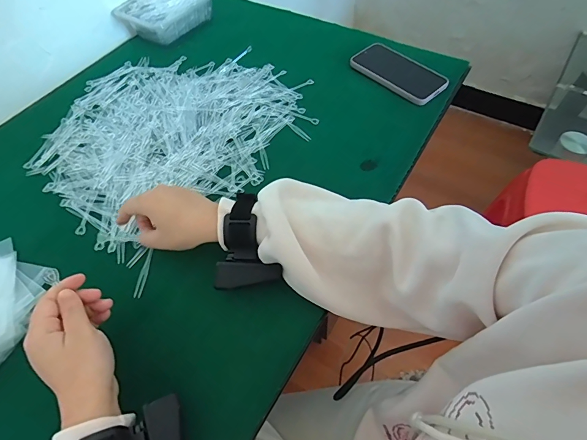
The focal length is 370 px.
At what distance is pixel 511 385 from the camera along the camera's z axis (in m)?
0.261

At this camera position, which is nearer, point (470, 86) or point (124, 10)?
point (124, 10)

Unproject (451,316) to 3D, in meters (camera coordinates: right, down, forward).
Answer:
(0.143, 0.087, 0.344)

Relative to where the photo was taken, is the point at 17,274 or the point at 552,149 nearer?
the point at 17,274

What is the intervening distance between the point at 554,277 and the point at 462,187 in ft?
4.390

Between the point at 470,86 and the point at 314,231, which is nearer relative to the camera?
the point at 314,231

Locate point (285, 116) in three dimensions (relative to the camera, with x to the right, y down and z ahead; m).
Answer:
(-0.012, -0.163, 0.572)

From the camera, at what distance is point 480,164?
4.816 feet

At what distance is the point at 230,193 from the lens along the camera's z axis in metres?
0.499

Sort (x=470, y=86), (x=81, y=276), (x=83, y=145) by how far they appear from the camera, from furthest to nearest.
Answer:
1. (x=470, y=86)
2. (x=83, y=145)
3. (x=81, y=276)

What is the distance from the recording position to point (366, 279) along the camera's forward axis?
38.0 centimetres

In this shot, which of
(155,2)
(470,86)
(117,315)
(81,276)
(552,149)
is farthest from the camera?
(470,86)

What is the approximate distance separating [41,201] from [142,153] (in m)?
0.145

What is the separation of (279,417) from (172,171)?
37.7 cm

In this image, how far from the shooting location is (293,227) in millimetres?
387

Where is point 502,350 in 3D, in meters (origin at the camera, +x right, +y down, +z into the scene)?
(0.160, 0.099, 0.292)

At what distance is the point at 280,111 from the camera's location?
577 millimetres

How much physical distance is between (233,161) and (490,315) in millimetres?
368

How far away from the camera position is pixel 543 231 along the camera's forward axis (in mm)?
302

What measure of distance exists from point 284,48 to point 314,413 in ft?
1.996

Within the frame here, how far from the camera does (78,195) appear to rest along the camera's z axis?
508 millimetres

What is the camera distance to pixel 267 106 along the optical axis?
22.95 inches

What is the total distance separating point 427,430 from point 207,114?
19.14 inches
